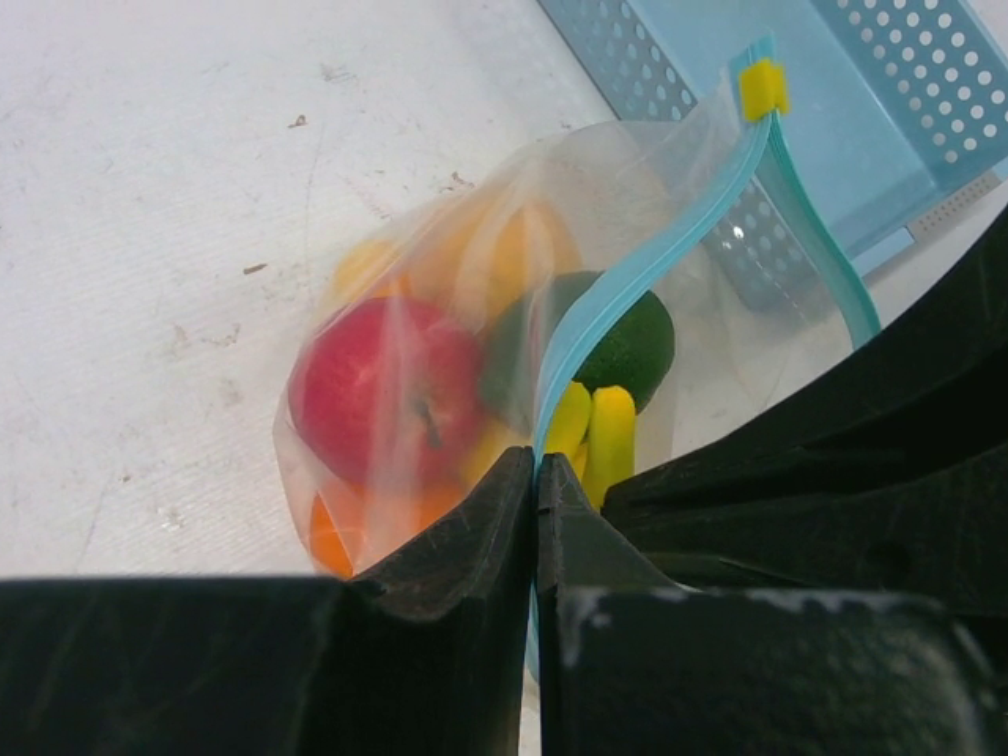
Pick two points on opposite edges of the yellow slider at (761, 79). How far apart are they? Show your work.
Real span ≈ 1.4 cm
Edges: (758, 60), (767, 116)
Span in the image = √((767 - 758)² + (116 - 60)²) = 57 px
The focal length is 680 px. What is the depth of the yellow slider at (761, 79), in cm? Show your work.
Depth = focal length × real span / span in the image = 680 × 1.4 / 57 = 16.7 cm
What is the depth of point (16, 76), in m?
0.358
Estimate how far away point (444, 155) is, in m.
0.406
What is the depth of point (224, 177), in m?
0.373
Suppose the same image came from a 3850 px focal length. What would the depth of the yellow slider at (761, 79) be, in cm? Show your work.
Depth = focal length × real span / span in the image = 3850 × 1.4 / 57 = 94.6 cm
